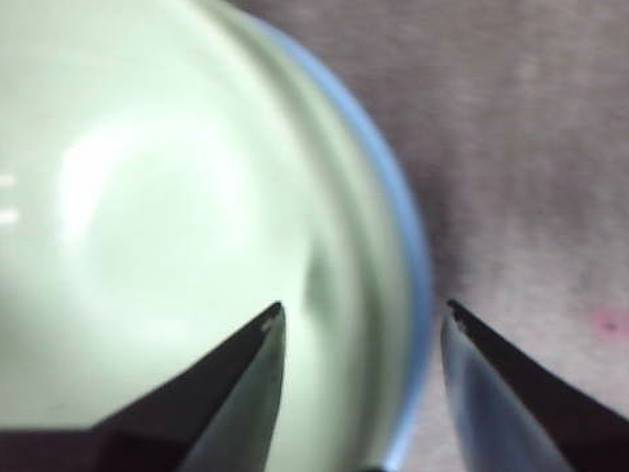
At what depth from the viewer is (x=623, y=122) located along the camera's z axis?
14.7 cm

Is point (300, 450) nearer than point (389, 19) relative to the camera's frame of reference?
Yes

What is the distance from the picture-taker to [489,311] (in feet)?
0.543

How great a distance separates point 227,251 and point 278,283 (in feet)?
0.061

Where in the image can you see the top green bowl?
[103,192]

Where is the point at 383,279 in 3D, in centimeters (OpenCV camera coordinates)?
(1.4, 0.9, 11.9)

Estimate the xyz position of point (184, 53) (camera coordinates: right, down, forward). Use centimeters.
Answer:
(-3.3, -4.7, 15.5)

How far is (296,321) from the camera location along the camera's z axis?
167 millimetres

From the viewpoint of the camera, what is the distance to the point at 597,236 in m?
0.152

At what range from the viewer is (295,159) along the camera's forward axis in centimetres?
11.5

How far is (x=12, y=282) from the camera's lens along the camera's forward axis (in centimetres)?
18.1

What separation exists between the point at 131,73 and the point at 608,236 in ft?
0.444

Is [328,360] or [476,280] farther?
[476,280]

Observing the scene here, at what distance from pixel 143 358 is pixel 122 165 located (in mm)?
57

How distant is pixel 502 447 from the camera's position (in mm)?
64

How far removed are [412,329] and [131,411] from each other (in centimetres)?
5.7

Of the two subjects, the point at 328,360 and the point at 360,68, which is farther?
the point at 360,68

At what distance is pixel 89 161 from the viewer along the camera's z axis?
0.602 ft
